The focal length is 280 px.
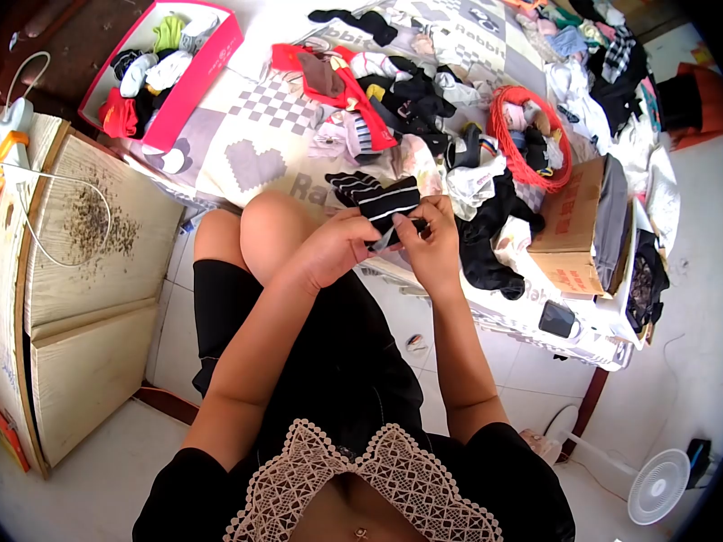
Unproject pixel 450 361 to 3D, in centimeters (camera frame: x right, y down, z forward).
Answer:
(12.4, 12.4, 35.6)

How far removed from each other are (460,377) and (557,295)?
51.2 cm

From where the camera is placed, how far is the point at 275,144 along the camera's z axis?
0.469m

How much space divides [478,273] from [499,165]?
9.19 inches

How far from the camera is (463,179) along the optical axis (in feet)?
1.741

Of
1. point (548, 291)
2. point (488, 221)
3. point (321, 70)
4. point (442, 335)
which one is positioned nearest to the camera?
point (442, 335)

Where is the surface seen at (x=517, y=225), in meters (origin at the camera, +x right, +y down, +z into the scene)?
(0.364, -0.104, 0.566)

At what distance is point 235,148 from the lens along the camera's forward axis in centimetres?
45.0

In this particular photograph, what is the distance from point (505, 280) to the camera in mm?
549

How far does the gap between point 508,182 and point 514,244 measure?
14.5 cm

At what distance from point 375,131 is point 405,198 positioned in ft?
0.661

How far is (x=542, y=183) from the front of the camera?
1.698 ft

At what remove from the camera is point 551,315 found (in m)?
0.867

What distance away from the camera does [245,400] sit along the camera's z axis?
29.3 centimetres

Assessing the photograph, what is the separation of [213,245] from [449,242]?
37.6cm

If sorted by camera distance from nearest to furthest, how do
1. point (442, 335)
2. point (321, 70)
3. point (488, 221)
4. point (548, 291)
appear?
point (442, 335) → point (321, 70) → point (488, 221) → point (548, 291)

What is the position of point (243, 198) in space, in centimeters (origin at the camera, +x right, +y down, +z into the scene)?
(-21.9, -13.7, 47.8)

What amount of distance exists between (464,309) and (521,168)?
401mm

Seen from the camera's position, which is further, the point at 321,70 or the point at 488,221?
the point at 488,221

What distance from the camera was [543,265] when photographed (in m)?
0.586

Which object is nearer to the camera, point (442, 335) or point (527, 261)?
point (442, 335)

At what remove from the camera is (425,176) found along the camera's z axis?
49.4 centimetres

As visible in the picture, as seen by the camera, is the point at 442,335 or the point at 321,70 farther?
the point at 321,70
